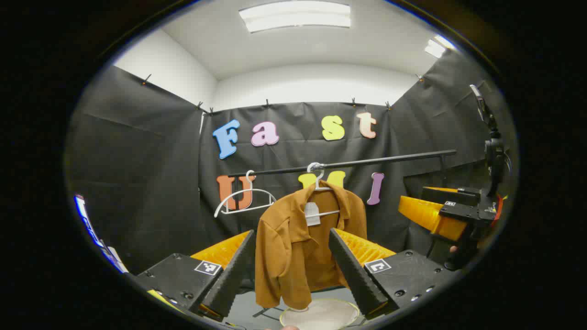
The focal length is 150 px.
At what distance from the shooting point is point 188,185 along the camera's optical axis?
89.0 cm

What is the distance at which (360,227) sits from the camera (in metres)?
0.410

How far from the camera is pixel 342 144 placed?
1.041m

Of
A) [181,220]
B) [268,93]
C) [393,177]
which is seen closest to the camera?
[181,220]

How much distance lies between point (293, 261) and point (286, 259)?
0.166 feet

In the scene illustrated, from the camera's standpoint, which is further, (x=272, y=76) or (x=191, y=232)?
(x=272, y=76)

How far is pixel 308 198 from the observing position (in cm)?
44.9

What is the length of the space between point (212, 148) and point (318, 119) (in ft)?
2.909

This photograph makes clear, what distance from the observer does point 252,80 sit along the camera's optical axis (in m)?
1.693

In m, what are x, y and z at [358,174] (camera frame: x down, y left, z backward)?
(0.047, -0.477, -0.987)

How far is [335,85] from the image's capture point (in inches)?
62.95

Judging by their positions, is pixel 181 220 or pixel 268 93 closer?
pixel 181 220

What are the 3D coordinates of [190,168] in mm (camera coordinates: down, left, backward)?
(1, 785, -928)

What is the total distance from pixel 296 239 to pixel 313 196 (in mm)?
161

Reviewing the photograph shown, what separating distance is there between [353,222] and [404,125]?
1072mm

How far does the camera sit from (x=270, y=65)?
5.591 feet

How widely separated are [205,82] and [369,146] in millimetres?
2326

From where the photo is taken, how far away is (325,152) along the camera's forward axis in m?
1.032

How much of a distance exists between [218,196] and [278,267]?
2.875ft

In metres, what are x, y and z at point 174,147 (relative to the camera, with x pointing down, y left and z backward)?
(-0.179, 0.872, -0.809)

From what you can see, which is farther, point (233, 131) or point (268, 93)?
point (268, 93)

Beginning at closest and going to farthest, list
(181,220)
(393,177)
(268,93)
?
(181,220) → (393,177) → (268,93)

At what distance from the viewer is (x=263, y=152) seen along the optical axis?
3.398 ft
